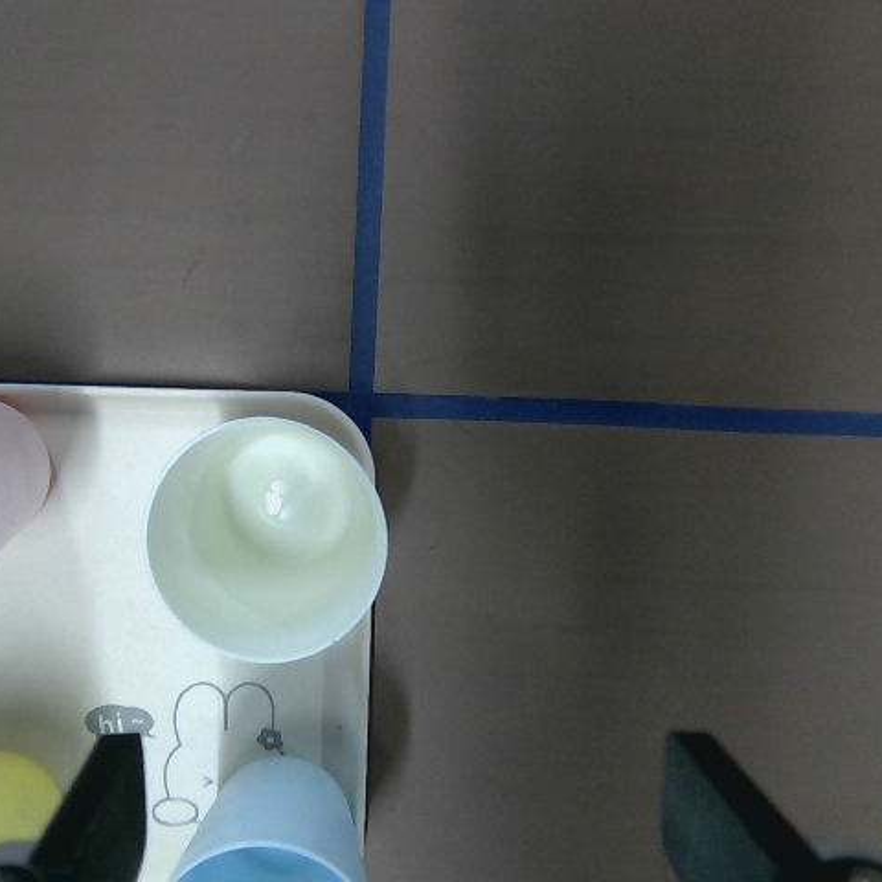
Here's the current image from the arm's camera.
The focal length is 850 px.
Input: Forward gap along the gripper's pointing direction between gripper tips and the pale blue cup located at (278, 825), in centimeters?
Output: 12.2 centimeters
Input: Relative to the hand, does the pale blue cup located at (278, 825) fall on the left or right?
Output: left
